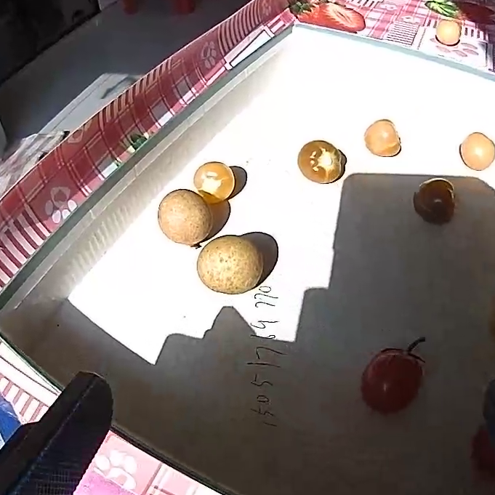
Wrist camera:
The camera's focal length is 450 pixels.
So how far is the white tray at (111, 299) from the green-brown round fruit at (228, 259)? 61 millimetres.
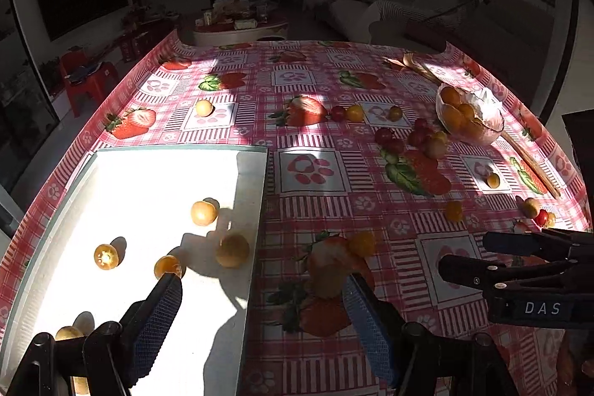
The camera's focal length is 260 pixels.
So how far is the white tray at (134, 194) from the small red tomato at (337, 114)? 261 millimetres.
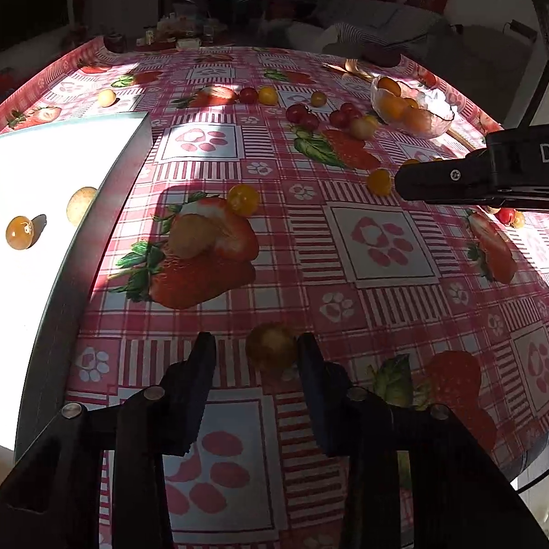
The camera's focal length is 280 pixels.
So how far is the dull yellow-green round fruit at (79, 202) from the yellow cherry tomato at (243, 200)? 103 millimetres.
